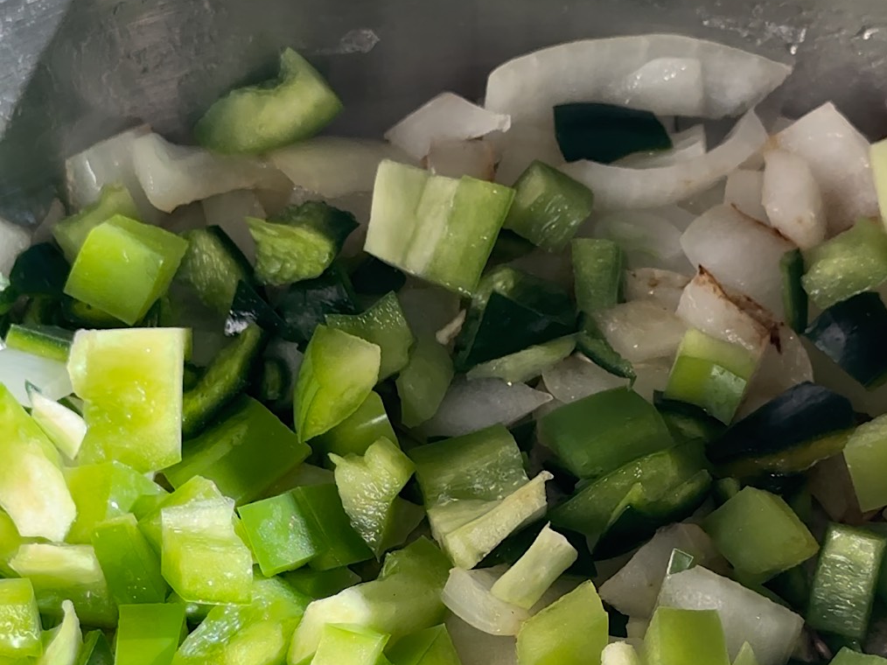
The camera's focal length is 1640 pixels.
(1) What's the distance to the chopped onion at (636, 76) from the camera position? No need to be exact.
Solution: 22 cm
(2) How far back from the lens is the spot at pixel (229, 401)? No need to be exact.
Solution: 20 cm
(3) In this picture, how far from the camera is the spot at pixel (60, 290)? No need to be exact.
Solution: 21 cm
(4) I need to know if the spot at pixel (479, 220) is closer than 13 cm to the camera. Write 1 for yes and 0 for no.
Solution: 0
(5) Let me know the depth of the spot at pixel (721, 271). No need to be exact.
Solution: 21 cm
(6) Measure the straight-line distance from the spot at pixel (479, 220) to the chopped onion at (636, 76). No need to be exact.
Solution: 3 cm
(7) The spot at pixel (721, 271) to the spot at pixel (229, 401), how far? No need to be exact.
Solution: 6 cm
